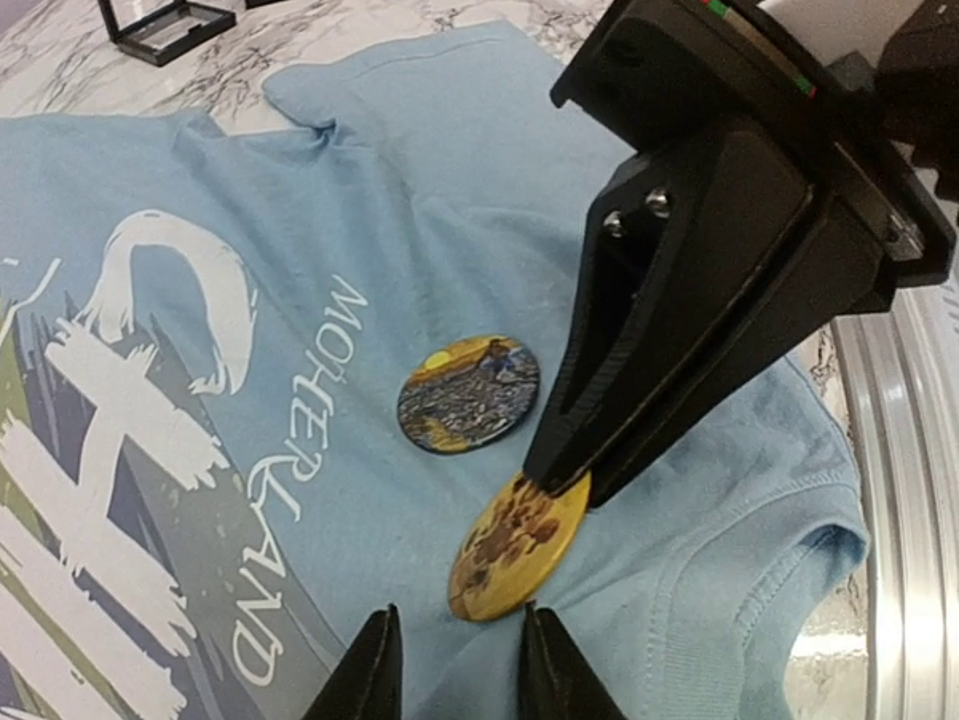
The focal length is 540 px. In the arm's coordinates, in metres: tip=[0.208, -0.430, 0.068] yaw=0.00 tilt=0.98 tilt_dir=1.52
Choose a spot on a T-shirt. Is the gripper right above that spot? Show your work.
T-shirt: pixel (190, 312)
Going straight down, the gripper lands at: (454, 638)
Offset right in the picture ≈ -0.099 m
Offset up in the picture ≈ 0.108 m
Picture right, in the arm's axes = (cos(yaw), sin(yaw)) = (cos(0.00), sin(0.00)) = (1.000, 0.000)
Picture up, in the arm's axes = (-sin(yaw), cos(yaw)) = (0.000, 1.000)
Move = offset right × picture right + offset up × picture up = -0.099 × (1.000, 0.000) + 0.108 × (0.000, 1.000) = (-0.099, 0.108) m
Target = tip + move = (0.208, -0.430) + (-0.099, 0.108) = (0.109, -0.322) m
Length of the move = √((-0.099)² + 0.108²) = 0.147 m
Lined up (within 0.02 m)? 0.147 ≥ 0.02, so no
